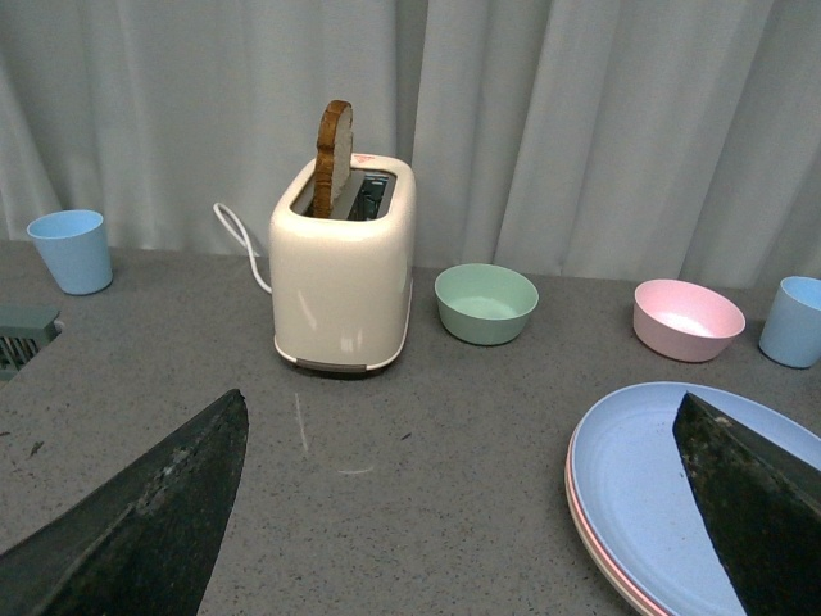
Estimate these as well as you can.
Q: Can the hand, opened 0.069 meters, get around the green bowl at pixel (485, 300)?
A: no
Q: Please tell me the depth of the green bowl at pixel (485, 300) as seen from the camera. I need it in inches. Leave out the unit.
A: 25.4
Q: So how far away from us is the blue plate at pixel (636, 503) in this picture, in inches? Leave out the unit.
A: 15.8
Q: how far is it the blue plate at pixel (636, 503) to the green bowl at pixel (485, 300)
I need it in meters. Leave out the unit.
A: 0.306
